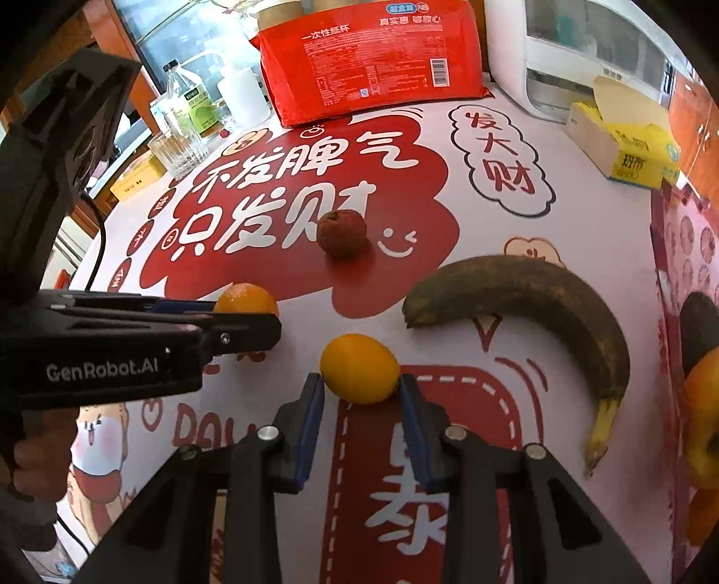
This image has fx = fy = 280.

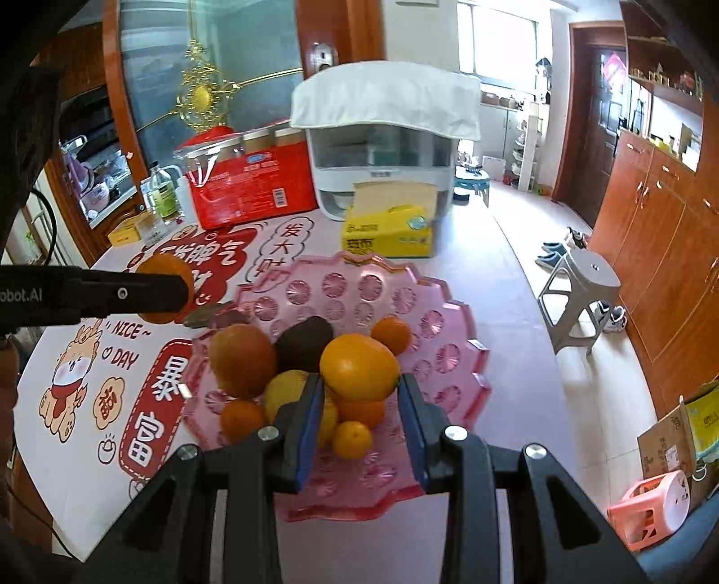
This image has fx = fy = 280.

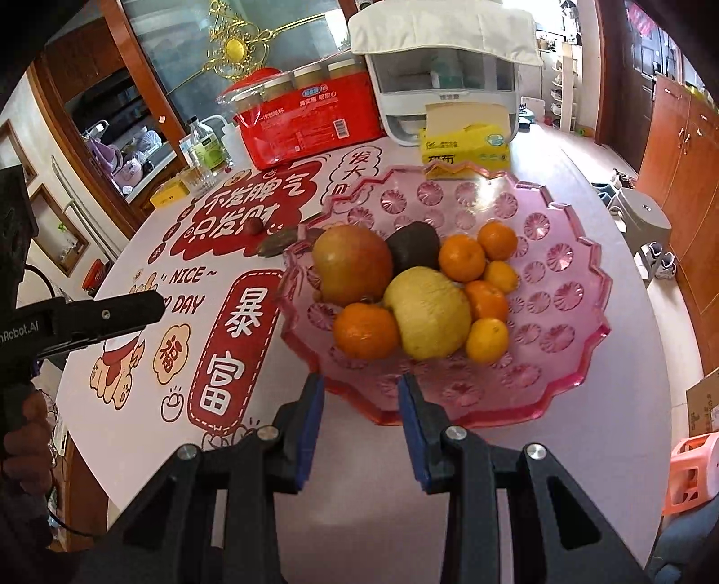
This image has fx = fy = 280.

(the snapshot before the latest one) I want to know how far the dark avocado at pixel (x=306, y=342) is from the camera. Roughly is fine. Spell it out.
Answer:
ten inches
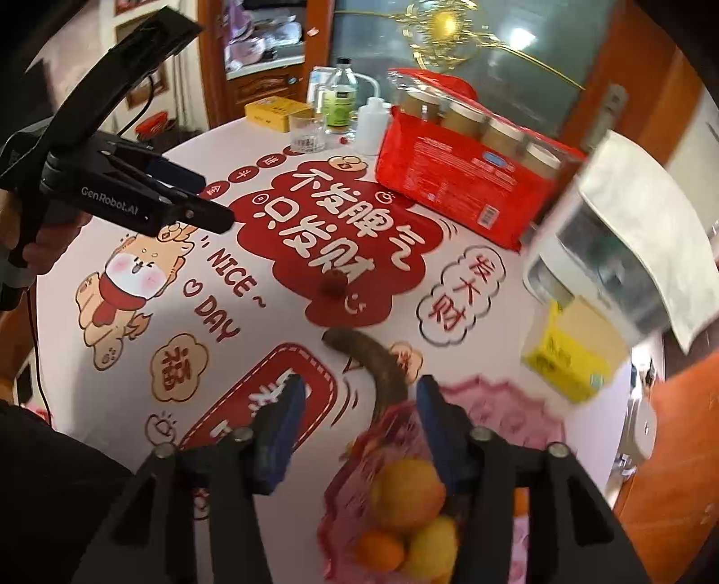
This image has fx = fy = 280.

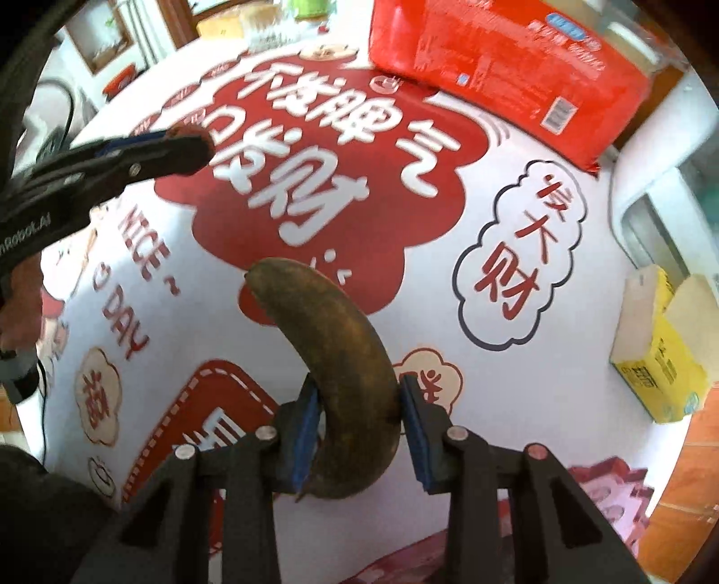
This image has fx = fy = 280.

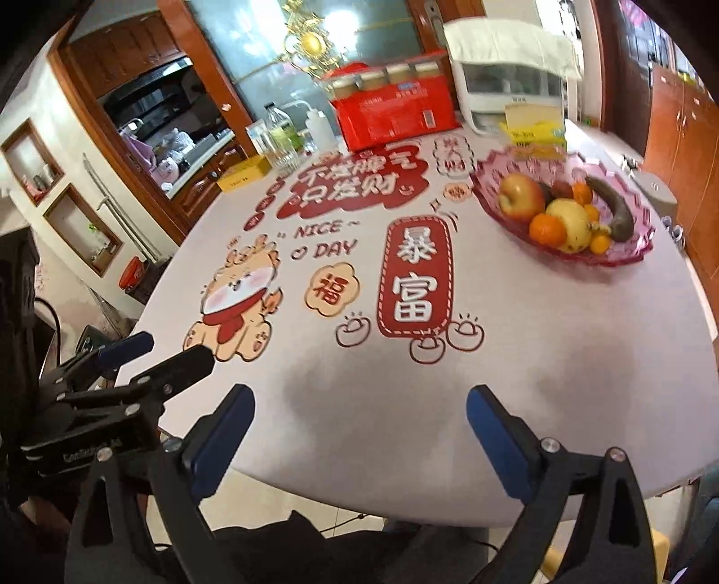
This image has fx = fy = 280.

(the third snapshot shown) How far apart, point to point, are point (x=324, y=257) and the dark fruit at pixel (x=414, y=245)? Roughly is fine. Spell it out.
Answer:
three inches
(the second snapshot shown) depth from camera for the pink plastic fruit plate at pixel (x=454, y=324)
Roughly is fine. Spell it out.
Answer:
ten inches
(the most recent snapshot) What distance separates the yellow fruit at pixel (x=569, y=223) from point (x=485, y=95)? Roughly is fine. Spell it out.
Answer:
sixteen inches
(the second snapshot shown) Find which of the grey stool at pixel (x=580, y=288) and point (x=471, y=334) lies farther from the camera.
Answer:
the grey stool at pixel (x=580, y=288)
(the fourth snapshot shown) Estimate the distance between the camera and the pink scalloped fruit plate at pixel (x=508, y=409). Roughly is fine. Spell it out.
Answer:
ten inches
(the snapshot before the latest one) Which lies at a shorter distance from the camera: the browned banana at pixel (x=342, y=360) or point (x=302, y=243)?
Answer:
the browned banana at pixel (x=342, y=360)
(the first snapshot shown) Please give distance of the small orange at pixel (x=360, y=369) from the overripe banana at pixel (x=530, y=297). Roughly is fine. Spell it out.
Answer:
three inches
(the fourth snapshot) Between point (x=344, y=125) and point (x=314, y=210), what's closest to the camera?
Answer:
point (x=314, y=210)
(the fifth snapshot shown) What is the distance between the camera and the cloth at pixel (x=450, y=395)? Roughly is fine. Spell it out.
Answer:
six inches
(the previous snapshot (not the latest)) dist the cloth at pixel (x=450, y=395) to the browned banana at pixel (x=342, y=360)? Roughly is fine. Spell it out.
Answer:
four inches
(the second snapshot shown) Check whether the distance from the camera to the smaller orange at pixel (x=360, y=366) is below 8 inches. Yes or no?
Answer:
yes
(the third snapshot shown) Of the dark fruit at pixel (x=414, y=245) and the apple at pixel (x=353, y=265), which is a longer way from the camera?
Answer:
the dark fruit
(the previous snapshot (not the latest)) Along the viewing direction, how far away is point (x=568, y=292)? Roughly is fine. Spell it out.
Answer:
seven inches
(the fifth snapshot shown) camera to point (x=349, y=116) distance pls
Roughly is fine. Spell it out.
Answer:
eight inches
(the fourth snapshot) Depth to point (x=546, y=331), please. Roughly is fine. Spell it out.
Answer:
twelve inches
